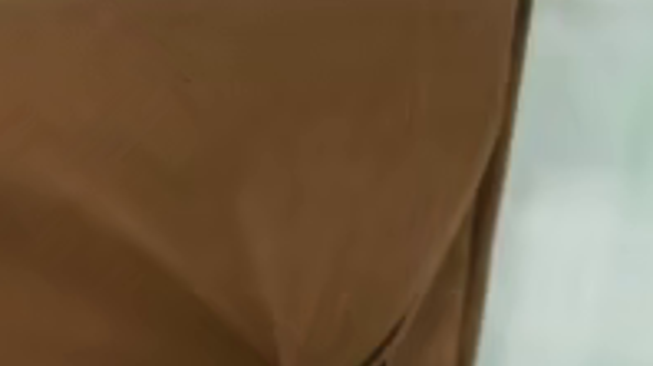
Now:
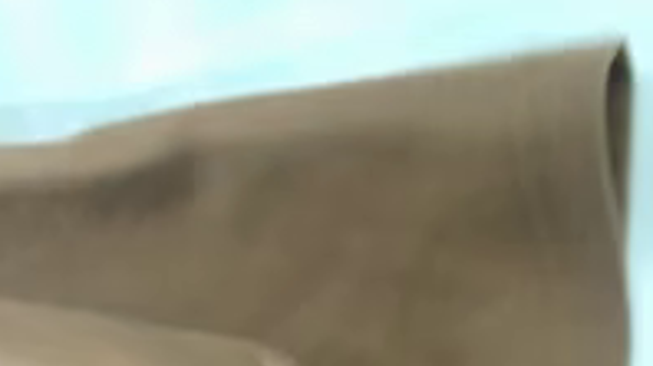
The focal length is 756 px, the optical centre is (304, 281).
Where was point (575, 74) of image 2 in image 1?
[460, 21]
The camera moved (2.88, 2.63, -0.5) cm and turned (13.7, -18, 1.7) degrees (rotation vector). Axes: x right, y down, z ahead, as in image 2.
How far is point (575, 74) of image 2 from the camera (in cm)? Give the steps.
In image 1: (460, 21)
Lens distortion: small
Corrected for the turn = (460, 21) rotated by (-13.7, 18, -1.7) degrees = (712, 185)
Parallax in x = 712 - 575 = 137 px
Pixels from centre = 712 - 304 = 408 px
Depth = (focal length * move right - pixels from centre * move ahead) / parallax = (756 * 2.88 - 408 * (-0.5)) / 137 = (2177.28 - (-204)) / 137 = 2381.28 / 137 = 17.4 cm
